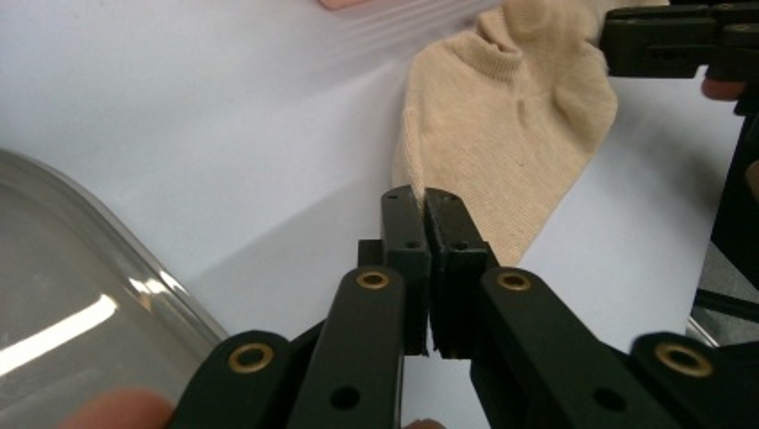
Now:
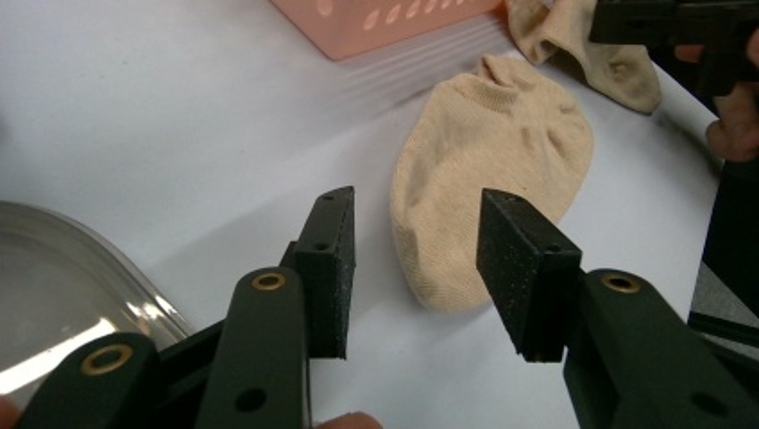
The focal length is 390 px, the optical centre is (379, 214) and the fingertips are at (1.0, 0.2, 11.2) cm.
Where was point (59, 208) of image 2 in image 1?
[34, 153]
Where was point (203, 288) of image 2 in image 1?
[195, 248]
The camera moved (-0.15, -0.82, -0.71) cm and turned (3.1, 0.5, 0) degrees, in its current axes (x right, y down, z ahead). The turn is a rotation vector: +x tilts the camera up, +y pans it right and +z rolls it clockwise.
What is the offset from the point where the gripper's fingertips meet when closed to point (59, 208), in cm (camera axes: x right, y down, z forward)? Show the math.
Same point in image 1: (34, 153)
Lens distortion: small
Corrected for the turn = (34, 153) rotated by (-3.1, -0.5, 0) degrees = (30, 174)
Shift in y = 174 - 208 = -34 px
Pixels from centre = 174 - 214 = -40 px
Depth = (focal length × move down - pixels from centre × move ahead) / shift = (390 × (-0.82) - (-40) × (-0.71)) / (-34) = (-319.8 - 28.4) / (-34) = -348.2 / (-34) = 10.2 cm
Right of the camera = (x - centre x) × depth / focal length = (59 - 379) × 10.2 / 390 = -8.4 cm
Down from the camera = (y - centre y) × depth / focal length = (208 - 214) × 10.2 / 390 = -0.2 cm
Offset = (right, down, depth) - fingertips = (-8.4, -0.2, 10.2) - (1.0, 0.2, 11.2) = (-9.4, -0.4, -1.0) cm
Between the fingers? no
